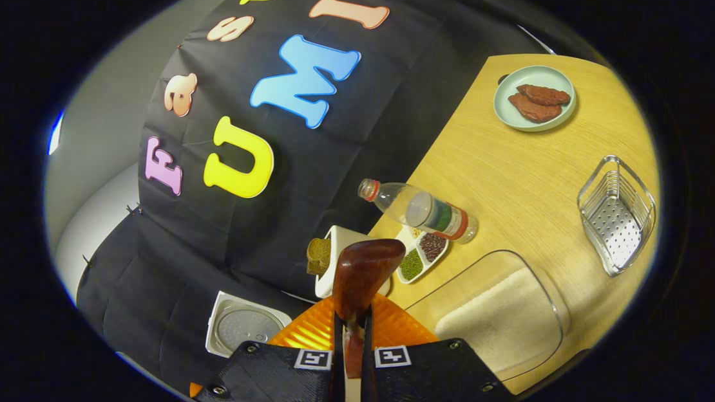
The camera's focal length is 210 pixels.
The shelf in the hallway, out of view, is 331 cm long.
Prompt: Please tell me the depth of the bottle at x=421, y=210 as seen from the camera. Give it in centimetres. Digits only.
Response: 30.2

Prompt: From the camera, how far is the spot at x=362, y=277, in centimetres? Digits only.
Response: 8.6

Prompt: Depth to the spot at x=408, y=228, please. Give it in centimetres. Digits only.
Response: 55.0

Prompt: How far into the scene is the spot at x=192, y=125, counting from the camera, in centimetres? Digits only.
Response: 60.4

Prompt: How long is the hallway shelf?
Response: The hallway shelf is 331 cm long.

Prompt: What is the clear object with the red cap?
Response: A plastic bottle

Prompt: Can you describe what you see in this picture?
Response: My gripper is holding a glossy dark brown object over a light wooden table with a plastic bottle, a plate of brown food, a metal basket and a divided dish, beside black fabric decorated with colourful letters.

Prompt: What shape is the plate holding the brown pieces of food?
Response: The plate is round.

